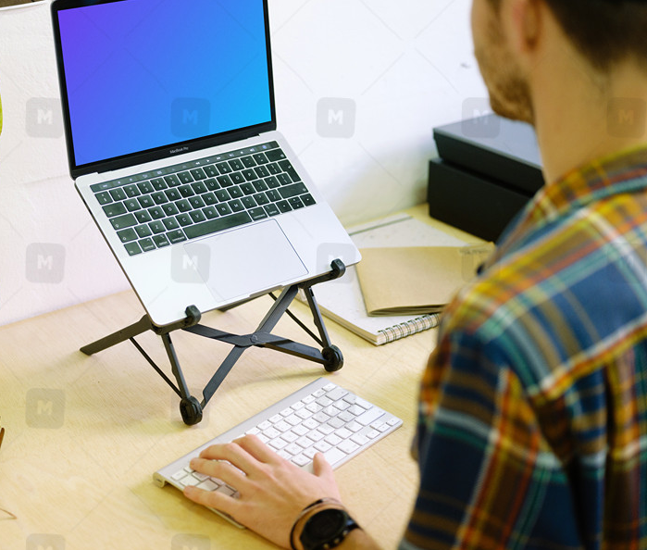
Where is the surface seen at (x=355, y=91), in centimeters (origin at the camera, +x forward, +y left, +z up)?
(163, -6, 32)

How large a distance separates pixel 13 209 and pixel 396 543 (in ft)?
2.44

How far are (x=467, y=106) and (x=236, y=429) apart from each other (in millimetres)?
934

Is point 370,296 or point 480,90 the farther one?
point 480,90

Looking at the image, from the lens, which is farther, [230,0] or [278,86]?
[278,86]

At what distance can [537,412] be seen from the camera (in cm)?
55

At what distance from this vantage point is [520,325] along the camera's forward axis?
0.55m

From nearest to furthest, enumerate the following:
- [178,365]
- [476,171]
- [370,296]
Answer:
1. [178,365]
2. [370,296]
3. [476,171]

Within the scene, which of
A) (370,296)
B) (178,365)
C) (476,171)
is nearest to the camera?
(178,365)

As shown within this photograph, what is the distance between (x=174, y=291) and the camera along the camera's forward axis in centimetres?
116

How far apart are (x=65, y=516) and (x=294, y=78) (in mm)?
835

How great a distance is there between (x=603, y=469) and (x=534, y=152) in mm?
1062

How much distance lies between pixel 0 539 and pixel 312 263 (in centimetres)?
53

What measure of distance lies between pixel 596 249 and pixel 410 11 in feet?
3.76

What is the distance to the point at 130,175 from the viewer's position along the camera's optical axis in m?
1.20

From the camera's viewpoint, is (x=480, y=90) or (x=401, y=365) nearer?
(x=401, y=365)

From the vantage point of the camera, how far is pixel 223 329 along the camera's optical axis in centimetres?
135

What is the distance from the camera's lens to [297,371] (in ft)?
4.14

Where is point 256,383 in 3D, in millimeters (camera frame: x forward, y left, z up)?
(1235, 89, -145)

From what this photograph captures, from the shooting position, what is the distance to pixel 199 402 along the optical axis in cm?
117

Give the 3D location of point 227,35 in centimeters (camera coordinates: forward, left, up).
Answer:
(123, 13, 32)

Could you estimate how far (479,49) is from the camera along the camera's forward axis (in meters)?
0.70

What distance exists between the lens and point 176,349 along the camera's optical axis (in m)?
1.32
